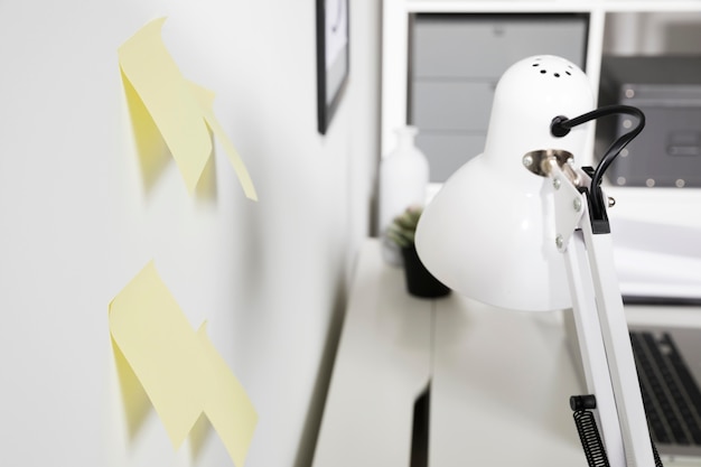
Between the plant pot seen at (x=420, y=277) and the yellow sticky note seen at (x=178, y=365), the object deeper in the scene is the plant pot.
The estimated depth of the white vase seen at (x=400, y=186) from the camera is 172 centimeters.
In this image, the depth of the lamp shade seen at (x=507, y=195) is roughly 82 centimeters.
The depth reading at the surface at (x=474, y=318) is 148 centimeters.
